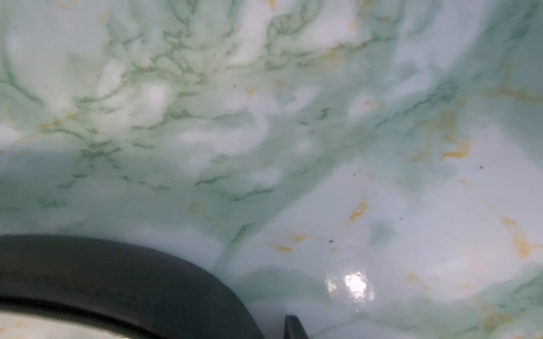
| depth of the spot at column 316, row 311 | 9.6cm |
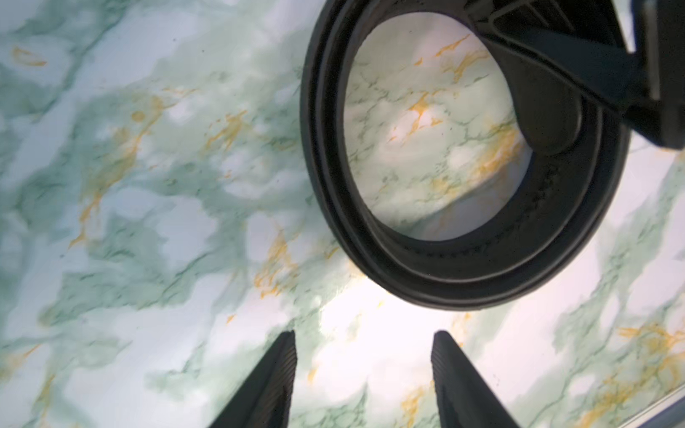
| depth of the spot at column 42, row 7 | 11.4cm |
